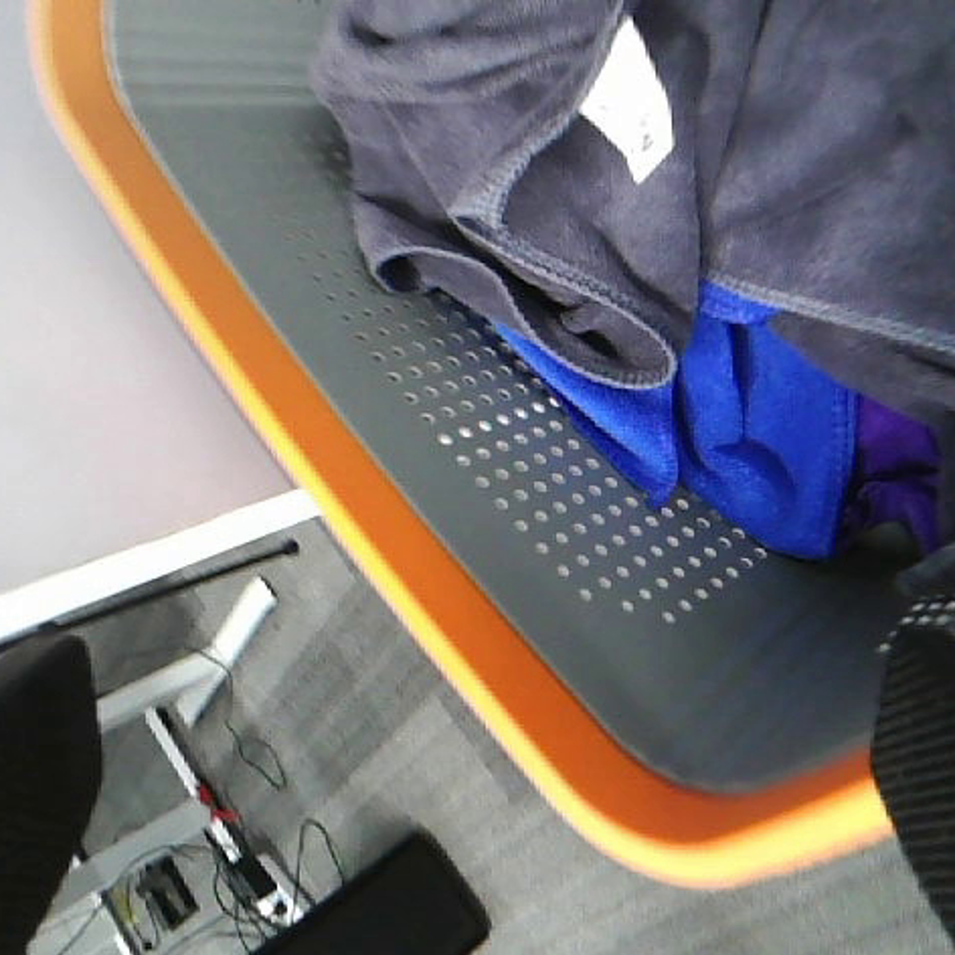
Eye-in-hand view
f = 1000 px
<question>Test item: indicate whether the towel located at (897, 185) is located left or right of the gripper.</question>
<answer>Right</answer>
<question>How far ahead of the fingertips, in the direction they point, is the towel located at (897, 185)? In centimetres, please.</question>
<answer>20.0cm</answer>
